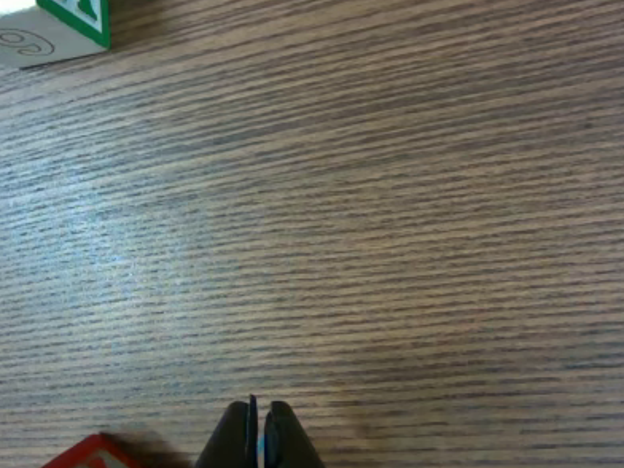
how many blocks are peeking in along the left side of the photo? there are two blocks partly in view.
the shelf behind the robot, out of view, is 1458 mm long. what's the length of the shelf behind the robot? 1458 mm
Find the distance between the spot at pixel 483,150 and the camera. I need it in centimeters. 11.8 cm
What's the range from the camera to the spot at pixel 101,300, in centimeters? 13.2 cm
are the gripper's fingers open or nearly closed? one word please closed
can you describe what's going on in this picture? a dark gripper is pointing in from the bottom edge over a brown wood-grain surface. a white and green block sits in the top left corner and a bit of a red one shows at the bottom left. most of the surface is bare, with a bluish glare on the left.
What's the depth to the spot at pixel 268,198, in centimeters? 12.5 cm
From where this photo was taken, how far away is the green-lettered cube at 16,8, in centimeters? 10.3 cm
